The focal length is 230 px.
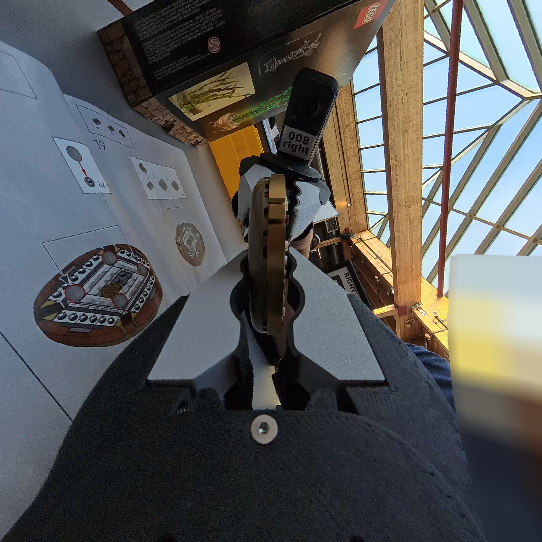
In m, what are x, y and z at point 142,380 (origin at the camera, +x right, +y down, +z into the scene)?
(-0.036, 0.031, 0.064)

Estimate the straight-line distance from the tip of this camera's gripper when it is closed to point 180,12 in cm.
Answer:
22.4

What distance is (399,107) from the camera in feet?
12.297

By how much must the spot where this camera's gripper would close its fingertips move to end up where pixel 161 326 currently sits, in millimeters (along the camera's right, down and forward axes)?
(-38, 34, -72)

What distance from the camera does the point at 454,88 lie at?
3.718 metres

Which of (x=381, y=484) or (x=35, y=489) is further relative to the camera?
(x=35, y=489)

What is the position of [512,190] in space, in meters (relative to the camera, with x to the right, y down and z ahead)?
(5.124, -1.714, 4.819)

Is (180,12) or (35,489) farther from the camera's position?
(180,12)

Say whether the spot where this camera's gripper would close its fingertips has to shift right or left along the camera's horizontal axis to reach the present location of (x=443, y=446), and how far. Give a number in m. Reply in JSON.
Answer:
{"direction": "right", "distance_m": 0.039}

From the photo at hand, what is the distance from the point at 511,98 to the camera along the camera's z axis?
15.942 feet

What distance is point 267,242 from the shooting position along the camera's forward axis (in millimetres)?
102

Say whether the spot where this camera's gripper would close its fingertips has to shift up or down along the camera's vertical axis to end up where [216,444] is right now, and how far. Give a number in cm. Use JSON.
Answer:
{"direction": "down", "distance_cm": 5.1}

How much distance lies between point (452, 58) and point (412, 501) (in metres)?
5.598

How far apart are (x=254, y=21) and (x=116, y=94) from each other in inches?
5.36

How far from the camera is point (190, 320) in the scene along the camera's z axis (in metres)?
0.083

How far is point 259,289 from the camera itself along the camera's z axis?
112mm

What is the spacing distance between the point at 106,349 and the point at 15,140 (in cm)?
10.0

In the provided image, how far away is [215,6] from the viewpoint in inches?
7.54

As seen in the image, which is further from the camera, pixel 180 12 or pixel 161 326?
pixel 180 12

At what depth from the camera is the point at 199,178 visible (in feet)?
1.160

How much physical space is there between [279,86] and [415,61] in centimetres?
487.9

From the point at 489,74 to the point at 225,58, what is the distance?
7.797 m

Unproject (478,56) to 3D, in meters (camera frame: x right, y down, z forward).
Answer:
(4.430, -4.580, 4.851)

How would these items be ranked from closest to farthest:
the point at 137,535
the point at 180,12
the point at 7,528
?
1. the point at 137,535
2. the point at 7,528
3. the point at 180,12

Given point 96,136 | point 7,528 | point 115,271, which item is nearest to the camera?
point 7,528

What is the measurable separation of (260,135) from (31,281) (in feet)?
5.704

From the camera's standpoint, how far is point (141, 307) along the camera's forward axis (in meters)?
0.136
